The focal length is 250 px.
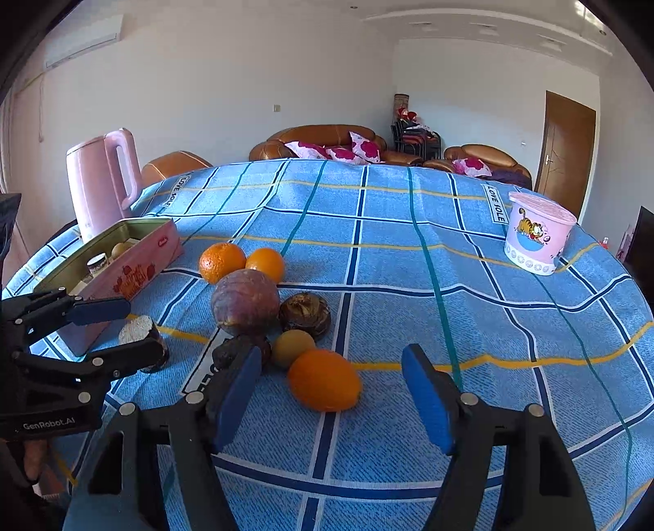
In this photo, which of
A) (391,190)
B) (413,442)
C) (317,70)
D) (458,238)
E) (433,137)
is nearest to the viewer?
(413,442)

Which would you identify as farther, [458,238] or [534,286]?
[458,238]

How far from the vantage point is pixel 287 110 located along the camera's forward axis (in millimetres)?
2380

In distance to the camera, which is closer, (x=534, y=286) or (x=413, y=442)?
(x=413, y=442)

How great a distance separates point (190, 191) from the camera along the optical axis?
42.8 cm

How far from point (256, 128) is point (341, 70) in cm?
160.1

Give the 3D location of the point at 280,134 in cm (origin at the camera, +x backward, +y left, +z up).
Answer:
(-235.4, 53.7, 158.5)

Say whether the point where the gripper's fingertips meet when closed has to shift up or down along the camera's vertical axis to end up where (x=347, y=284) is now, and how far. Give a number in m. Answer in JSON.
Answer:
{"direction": "up", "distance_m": 0.034}

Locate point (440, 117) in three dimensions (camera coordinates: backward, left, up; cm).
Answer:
(-318.5, -181.3, 268.1)

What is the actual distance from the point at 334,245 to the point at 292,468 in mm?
228

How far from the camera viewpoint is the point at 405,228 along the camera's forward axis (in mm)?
319

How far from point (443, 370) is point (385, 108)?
449.3 cm

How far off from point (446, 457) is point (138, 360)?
181mm

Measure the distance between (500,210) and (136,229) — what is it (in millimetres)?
584

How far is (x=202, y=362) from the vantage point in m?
0.15

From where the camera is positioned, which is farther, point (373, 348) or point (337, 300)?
point (337, 300)

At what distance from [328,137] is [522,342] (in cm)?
302.5

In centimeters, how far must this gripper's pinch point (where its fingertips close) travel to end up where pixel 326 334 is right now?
4.9

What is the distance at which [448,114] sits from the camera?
3.06 meters

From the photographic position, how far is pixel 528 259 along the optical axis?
24.0 cm

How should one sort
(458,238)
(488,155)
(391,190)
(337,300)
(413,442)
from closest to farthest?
(413,442) < (337,300) < (458,238) < (391,190) < (488,155)

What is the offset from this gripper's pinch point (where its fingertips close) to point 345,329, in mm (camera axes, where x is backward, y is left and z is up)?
(-51, -10, 2)

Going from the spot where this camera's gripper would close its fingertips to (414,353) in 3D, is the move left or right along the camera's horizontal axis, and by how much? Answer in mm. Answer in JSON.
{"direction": "right", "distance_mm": 35}

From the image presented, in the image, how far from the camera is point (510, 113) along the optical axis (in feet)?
7.77

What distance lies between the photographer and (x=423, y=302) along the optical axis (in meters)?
0.20

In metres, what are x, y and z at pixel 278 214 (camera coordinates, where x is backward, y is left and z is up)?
(-0.347, 0.074, 0.096)

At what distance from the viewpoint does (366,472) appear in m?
0.10
